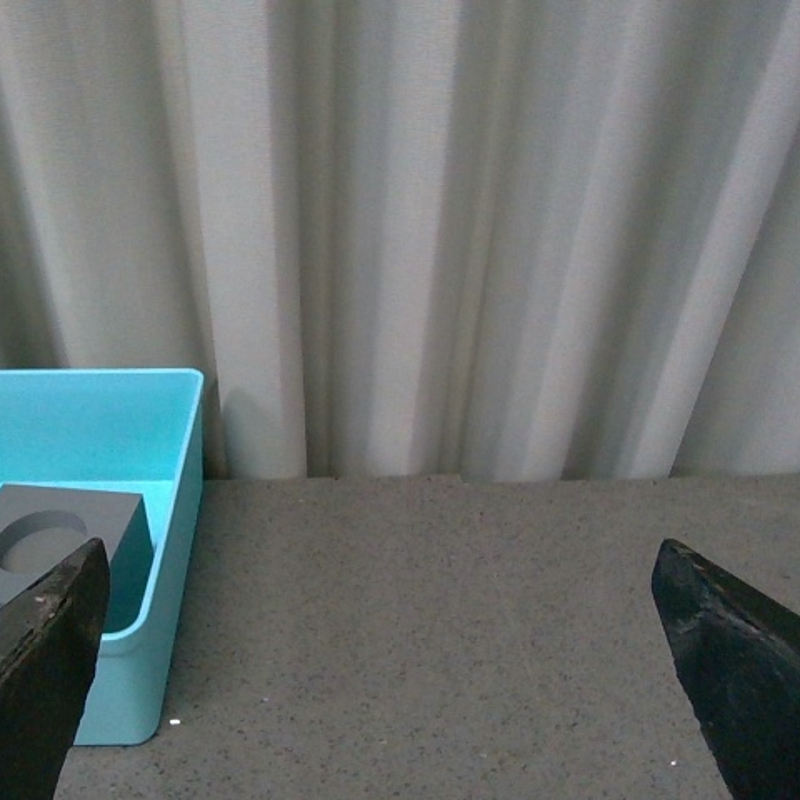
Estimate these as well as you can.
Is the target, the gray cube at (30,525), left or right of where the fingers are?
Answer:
left
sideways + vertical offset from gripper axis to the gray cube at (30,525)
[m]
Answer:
left 0.176 m, down 0.186 m
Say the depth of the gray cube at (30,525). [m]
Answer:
~0.390 m
